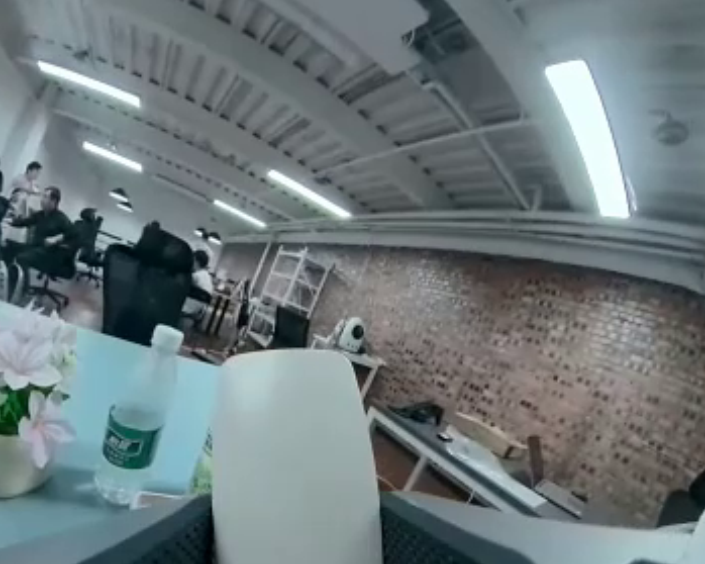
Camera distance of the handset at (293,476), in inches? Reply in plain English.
The distance from the camera to the handset at (293,476) is 3.0 inches.
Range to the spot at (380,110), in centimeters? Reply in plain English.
The spot at (380,110) lies at roughly 292.3 centimeters from the camera.
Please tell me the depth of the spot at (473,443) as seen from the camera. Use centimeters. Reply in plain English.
The camera sees the spot at (473,443) at a depth of 142.8 centimeters.
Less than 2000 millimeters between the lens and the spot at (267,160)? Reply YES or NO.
NO
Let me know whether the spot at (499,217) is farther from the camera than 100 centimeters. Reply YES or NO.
YES
